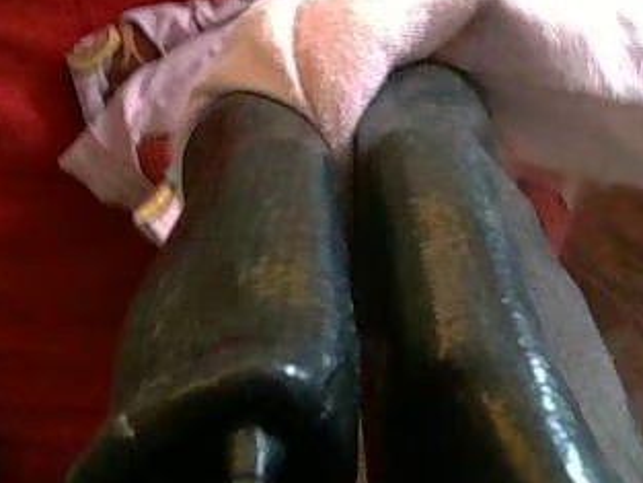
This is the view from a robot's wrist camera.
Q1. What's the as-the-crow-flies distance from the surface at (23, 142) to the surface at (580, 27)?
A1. 769 millimeters

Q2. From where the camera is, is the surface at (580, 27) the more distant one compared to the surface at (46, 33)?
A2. no

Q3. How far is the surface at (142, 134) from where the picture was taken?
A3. 755 millimeters

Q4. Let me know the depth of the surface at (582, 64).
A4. 101 millimeters

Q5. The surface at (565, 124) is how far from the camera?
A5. 107 millimeters

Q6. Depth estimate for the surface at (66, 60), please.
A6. 774 millimeters

